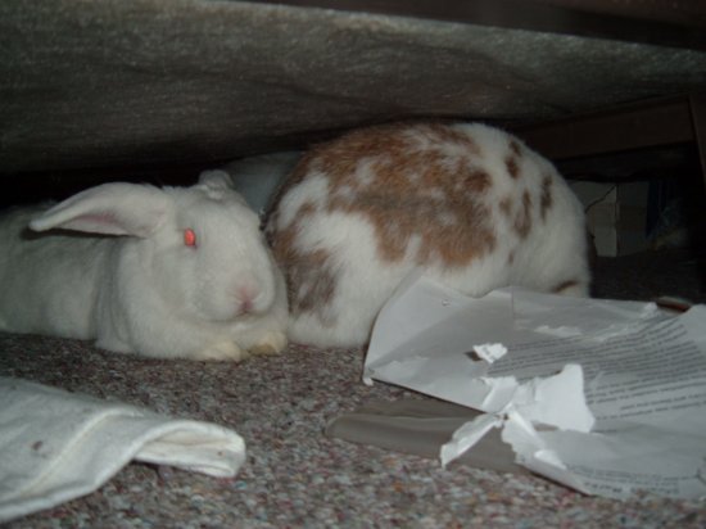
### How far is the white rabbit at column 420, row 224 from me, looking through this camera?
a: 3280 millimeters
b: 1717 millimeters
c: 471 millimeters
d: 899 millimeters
d

